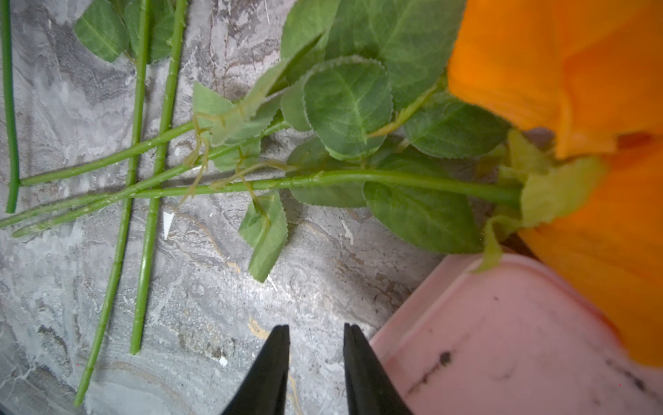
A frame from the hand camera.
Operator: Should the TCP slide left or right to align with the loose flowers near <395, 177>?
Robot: For the loose flowers near <395, 177>, it's right.
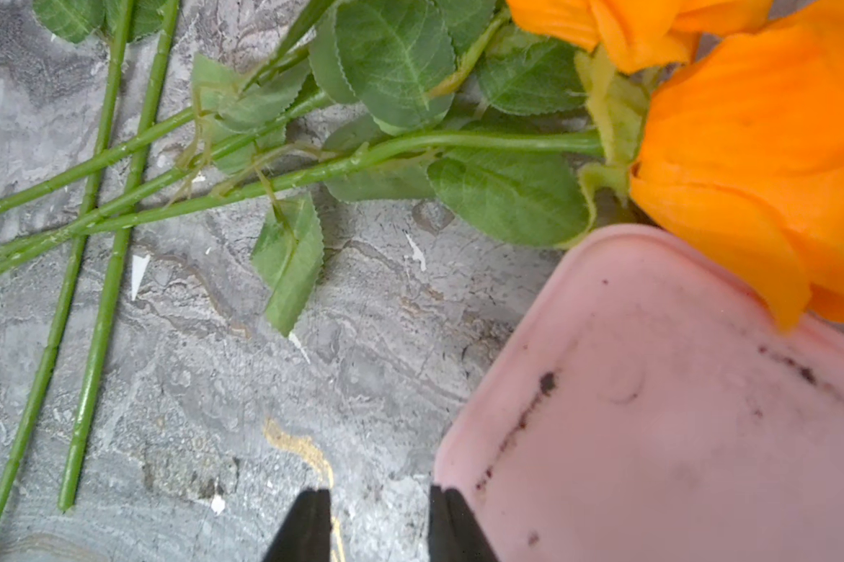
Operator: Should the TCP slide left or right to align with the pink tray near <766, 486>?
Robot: For the pink tray near <766, 486>, it's right.
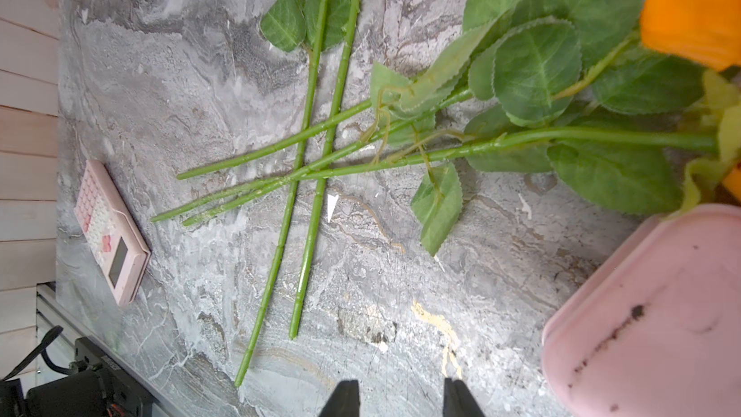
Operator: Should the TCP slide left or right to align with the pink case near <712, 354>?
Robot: For the pink case near <712, 354>, it's right.
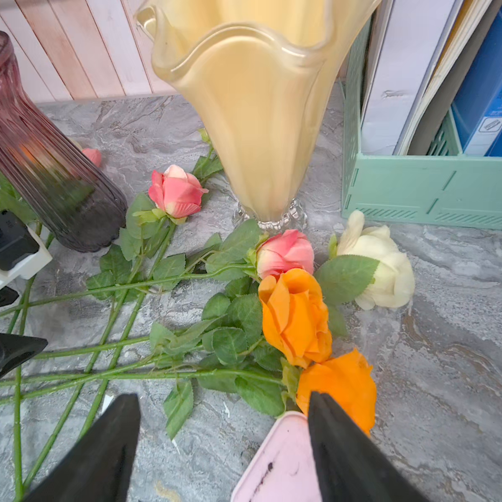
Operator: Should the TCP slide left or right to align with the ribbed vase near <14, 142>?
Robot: For the ribbed vase near <14, 142>, it's left.
